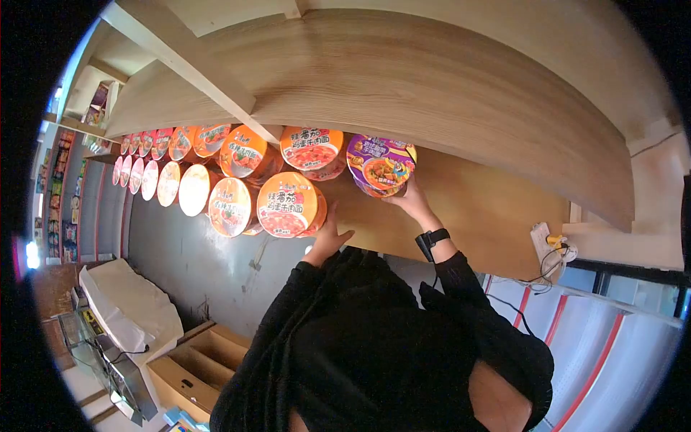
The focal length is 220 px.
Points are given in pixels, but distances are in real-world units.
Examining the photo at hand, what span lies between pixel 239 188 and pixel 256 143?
10.6 cm

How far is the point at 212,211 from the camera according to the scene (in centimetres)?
43.1

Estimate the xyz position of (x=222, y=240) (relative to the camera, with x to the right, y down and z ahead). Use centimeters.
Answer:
(-98.8, 10.9, 135.5)

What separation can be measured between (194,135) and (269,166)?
0.834ft

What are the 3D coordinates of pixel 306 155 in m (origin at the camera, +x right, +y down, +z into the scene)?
(-0.111, -0.141, 0.422)

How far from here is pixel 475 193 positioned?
552mm

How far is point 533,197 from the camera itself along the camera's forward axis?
1.632ft

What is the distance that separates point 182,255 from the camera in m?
1.366

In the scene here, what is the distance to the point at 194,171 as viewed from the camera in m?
0.434

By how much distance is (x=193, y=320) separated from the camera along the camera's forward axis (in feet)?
4.243

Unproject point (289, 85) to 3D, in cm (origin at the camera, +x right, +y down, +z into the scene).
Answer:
(-11.6, -22.4, 28.9)

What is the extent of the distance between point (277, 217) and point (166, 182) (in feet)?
1.331

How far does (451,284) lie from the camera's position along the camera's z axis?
0.397m

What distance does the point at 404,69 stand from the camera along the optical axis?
280 mm

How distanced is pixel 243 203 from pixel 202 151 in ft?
0.691

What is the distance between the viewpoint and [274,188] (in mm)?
427

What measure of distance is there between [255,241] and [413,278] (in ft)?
3.776

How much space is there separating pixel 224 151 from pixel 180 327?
57.82 inches
